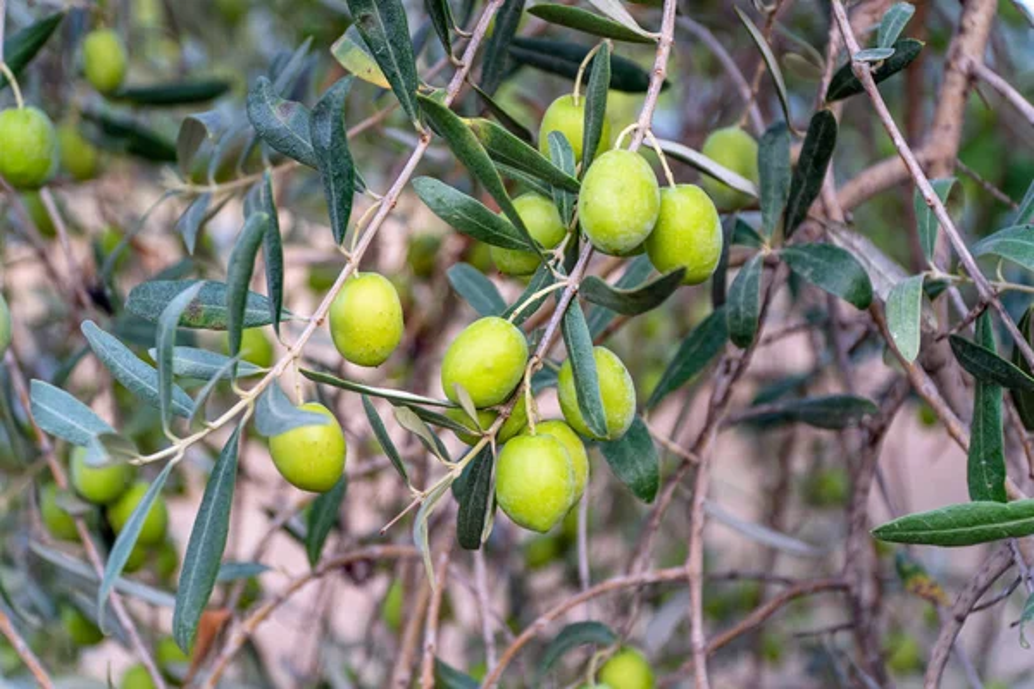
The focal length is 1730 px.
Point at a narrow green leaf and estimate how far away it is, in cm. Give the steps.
Location: (205, 546)
Endpoints: (180, 648), (238, 426)
Span in the image = sqrt((238 - 180)^2 + (648 - 426)^2) = 229 px
Physical span ≈ 5.3 cm
Depth = focal length * physical span / span in the image = 1730 * 5.3 / 229 = 40.0 cm
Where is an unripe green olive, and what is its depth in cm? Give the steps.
Location: (619, 202)
Endpoints: (614, 254), (624, 150)
Span in the image = sqrt((624 - 614)^2 + (254 - 150)^2) = 104 px
Physical span ≈ 2.2 cm
Depth = focal length * physical span / span in the image = 1730 * 2.2 / 104 = 36.6 cm
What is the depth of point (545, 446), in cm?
37.9
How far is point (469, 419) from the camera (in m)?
0.39
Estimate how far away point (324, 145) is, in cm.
41.6
